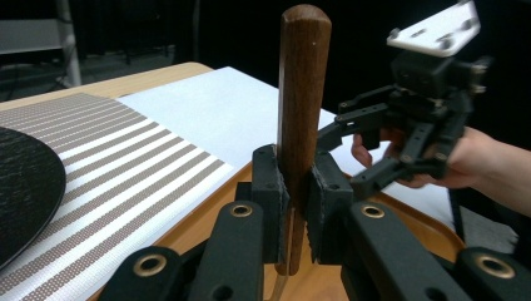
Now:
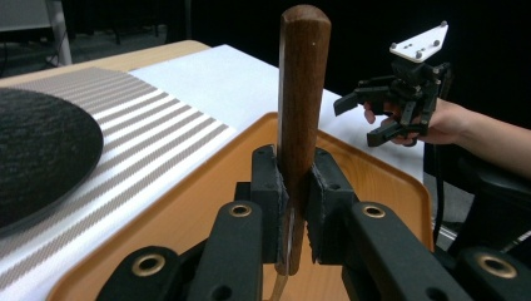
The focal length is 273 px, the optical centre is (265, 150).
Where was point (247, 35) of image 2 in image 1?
[254, 56]
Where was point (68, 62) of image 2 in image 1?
[77, 83]
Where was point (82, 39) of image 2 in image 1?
[93, 60]
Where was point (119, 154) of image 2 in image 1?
[91, 201]
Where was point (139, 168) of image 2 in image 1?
[110, 221]
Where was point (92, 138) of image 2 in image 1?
[52, 185]
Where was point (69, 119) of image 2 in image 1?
[30, 160]
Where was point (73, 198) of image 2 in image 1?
[13, 268]
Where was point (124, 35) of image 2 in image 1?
[134, 56]
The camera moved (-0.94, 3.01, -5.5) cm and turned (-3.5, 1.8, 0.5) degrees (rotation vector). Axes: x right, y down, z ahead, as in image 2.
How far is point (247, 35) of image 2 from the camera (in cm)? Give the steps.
Match in image 1: (254, 56)
Lens distortion: small
With the camera's turn undone = (254, 56) rotated by (3.5, -1.8, -0.5) degrees = (244, 37)
Shift in x = 244 - 247 = -3 px, too small to triangulate
Estimated depth: about 131.9 cm
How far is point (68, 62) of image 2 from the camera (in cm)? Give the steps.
Match in image 1: (77, 83)
Lens distortion: small
With the camera's turn undone = (77, 83) rotated by (3.5, -1.8, -0.5) degrees = (60, 65)
Shift in x = 60 - 68 = -8 px, too small to triangulate
Estimated depth: about 159.2 cm
